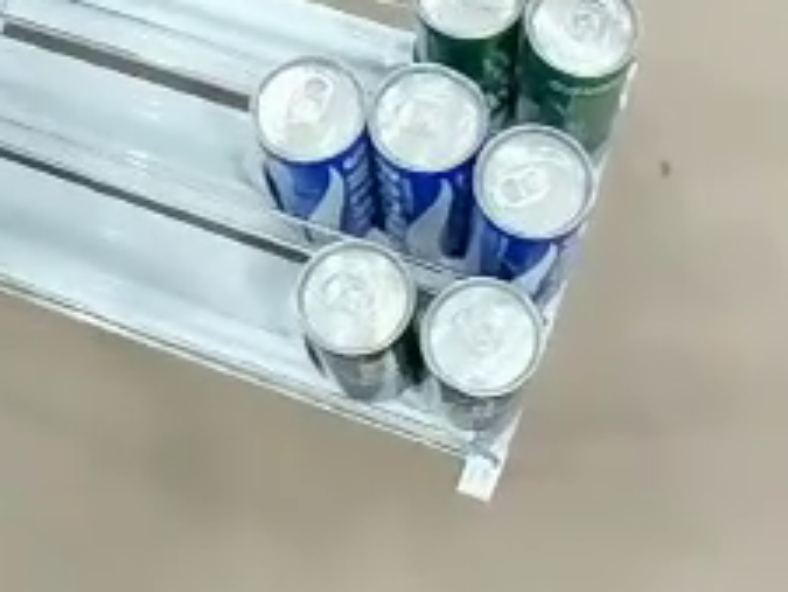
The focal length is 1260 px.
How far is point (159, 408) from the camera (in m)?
0.67
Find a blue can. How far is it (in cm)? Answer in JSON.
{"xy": [309, 106], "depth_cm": 55.0}
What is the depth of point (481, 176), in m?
0.53
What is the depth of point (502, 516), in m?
0.63
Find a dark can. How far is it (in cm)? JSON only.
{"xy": [355, 288], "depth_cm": 54.2}
